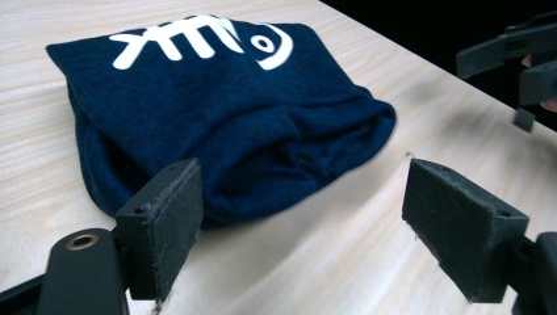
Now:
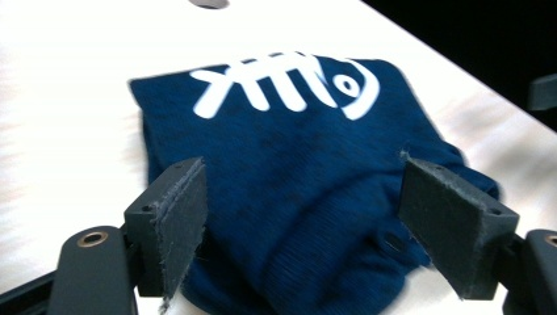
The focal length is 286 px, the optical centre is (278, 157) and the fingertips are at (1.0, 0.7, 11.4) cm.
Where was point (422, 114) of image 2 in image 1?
[334, 63]
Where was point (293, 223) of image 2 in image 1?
[200, 137]
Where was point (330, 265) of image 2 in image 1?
[228, 158]
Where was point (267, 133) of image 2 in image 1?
[181, 77]
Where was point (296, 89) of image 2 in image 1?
[206, 41]
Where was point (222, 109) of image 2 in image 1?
[137, 62]
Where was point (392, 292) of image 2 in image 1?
[298, 191]
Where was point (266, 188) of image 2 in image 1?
[178, 115]
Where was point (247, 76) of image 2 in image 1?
[162, 35]
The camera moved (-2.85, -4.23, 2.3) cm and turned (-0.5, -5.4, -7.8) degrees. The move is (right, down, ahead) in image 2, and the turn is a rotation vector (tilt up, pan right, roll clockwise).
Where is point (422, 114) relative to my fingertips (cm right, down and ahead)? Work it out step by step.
Same point in image 1: (334, 63)
Lens distortion: small
Without the rotation = (334, 63) rotated by (0.5, 5.4, 7.8) degrees = (376, 68)
Disparity in x = 376 − 422 = -46 px
Pixels from centre = 376 − 278 = 98 px
Depth = (focal length × move right − pixels from centre × move ahead) / disparity = (286 × (-2.85) − 98 × 2.3) / (-46) = (-815.1 − 225.4) / (-46) = -1040.5 / (-46) = 22.6 cm
Right of the camera = (x − centre x) × depth / focal length = (422 − 278) × 22.6 / 286 = 11.4 cm
Down from the camera = (y − centre y) × depth / focal length = (114 − 157) × 22.6 / 286 = -3.4 cm
Offset = (right, down, depth) − fingertips = (11.4, -3.4, 22.6) − (1.0, 0.7, 11.4) = (10.4, -4.1, 11.2) cm
Between the fingers? no
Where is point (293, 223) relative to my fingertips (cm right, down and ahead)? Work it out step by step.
Same point in image 1: (200, 137)
Lens distortion: small
Without the rotation = (200, 137) rotated by (0.5, 5.4, 7.8) degrees = (232, 127)
Disparity in y = 127 − 223 = -96 px
Pixels from centre = 127 − 157 = -30 px
Depth = (focal length × move down − pixels from centre × move ahead) / disparity = (286 × (-4.23) − (-30) × 2.3) / (-96) = (-1209.78 − (-69)) / (-96) = -1140.78 / (-96) = 11.9 cm
Right of the camera = (x − centre x) × depth / focal length = (293 − 278) × 11.9 / 286 = 0.6 cm
Down from the camera = (y − centre y) × depth / focal length = (223 − 157) × 11.9 / 286 = 2.7 cm
Offset = (right, down, depth) − fingertips = (0.6, 2.7, 11.9) − (1.0, 0.7, 11.4) = (-0.4, 2.0, 0.5) cm
Between the fingers? no
